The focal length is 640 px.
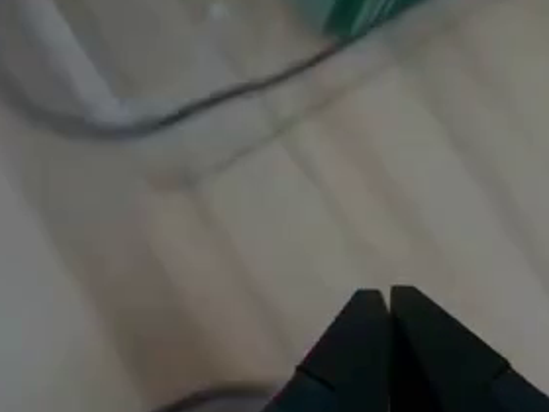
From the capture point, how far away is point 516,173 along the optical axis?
242mm

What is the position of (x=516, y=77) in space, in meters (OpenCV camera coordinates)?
(0.097, -0.051, 0.248)

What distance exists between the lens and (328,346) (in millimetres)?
80

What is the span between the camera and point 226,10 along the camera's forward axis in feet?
0.80

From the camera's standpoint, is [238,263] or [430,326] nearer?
[430,326]

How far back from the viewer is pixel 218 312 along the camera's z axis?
227 mm

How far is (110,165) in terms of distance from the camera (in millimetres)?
232

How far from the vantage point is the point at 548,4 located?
25.4 centimetres

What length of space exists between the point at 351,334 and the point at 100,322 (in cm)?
15.8

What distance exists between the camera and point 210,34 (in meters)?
0.24

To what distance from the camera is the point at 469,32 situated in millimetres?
250

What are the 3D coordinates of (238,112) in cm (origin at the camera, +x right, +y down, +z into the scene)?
(-1.3, -3.5, 23.8)

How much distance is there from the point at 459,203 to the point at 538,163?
0.04 metres

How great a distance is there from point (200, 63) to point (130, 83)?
27mm

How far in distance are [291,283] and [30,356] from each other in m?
0.09

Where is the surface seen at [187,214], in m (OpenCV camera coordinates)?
(-0.031, 0.003, 0.231)

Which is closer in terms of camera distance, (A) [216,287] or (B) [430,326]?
(B) [430,326]

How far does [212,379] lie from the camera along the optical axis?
223 millimetres

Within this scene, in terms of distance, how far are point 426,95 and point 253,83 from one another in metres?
0.07

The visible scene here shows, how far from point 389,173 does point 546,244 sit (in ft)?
0.22
